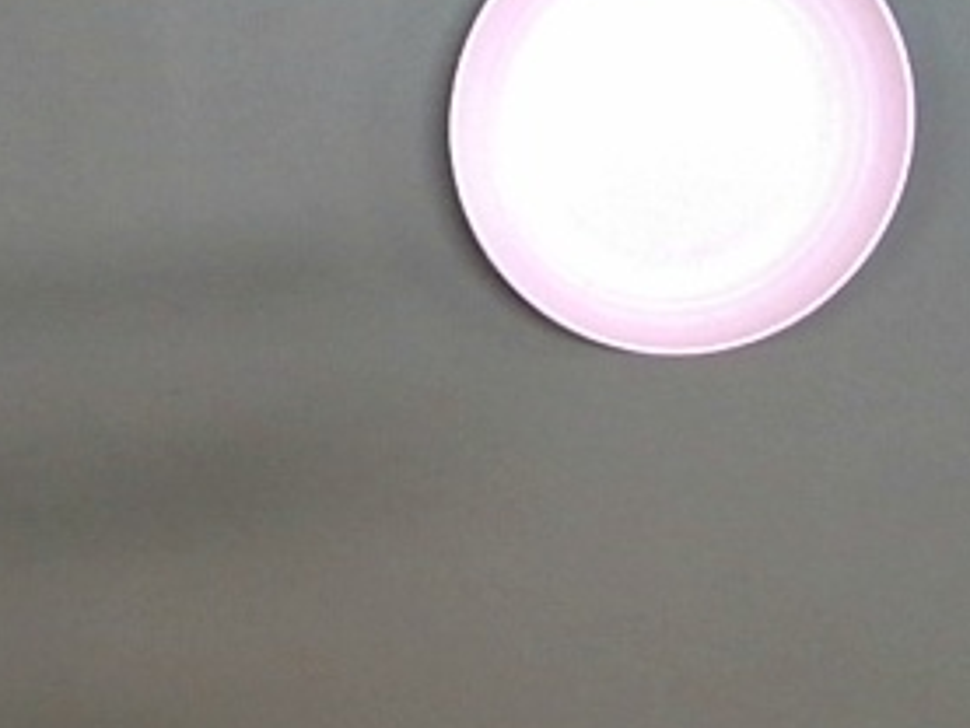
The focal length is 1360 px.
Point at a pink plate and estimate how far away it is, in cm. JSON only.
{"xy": [681, 124], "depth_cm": 59.0}
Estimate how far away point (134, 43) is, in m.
0.600
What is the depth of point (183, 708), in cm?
65.2
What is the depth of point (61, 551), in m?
0.640
